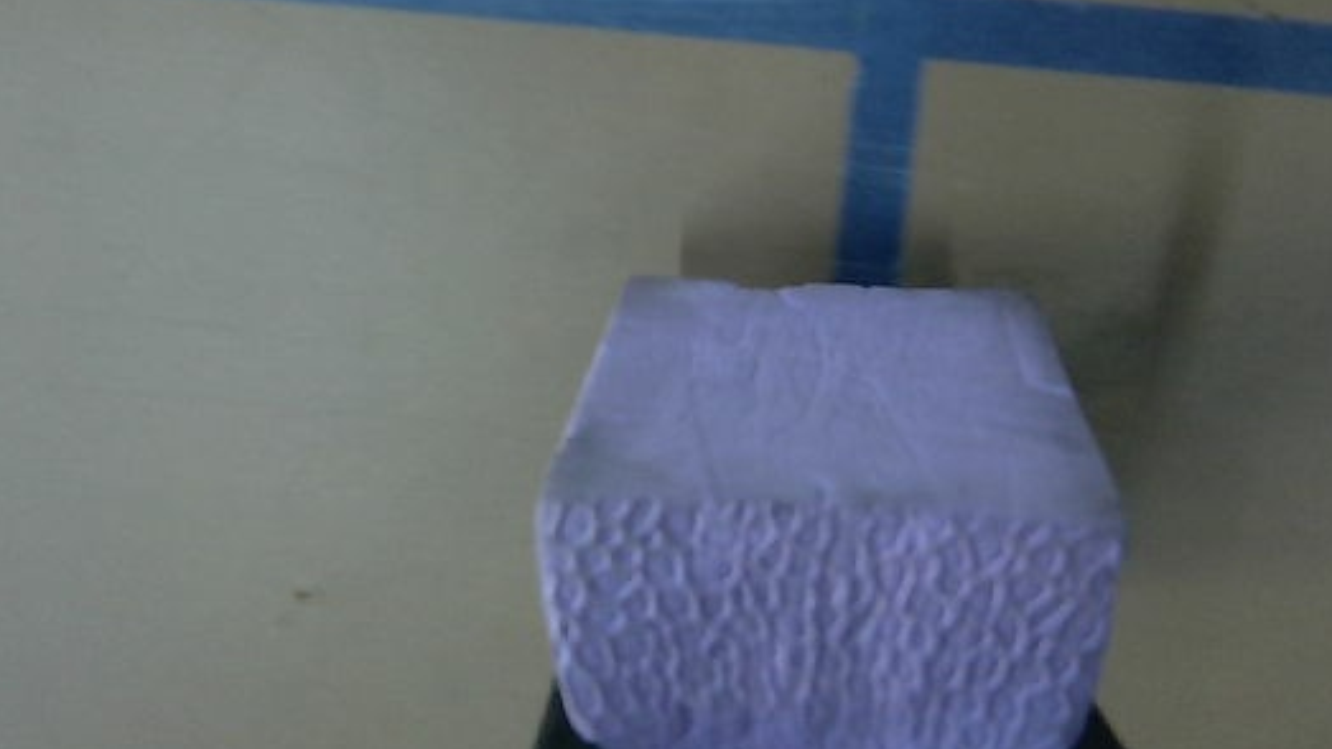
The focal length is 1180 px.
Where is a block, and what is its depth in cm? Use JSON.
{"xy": [828, 533], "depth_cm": 11.9}
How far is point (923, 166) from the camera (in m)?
0.18
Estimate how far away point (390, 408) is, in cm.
19.9
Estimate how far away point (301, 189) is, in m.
0.19
